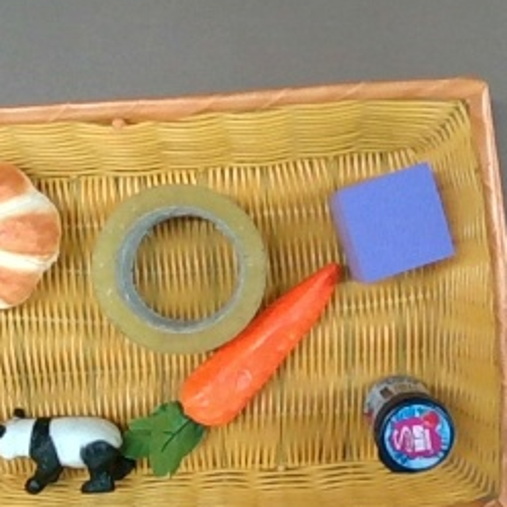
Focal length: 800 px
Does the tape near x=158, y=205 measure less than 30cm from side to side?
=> yes
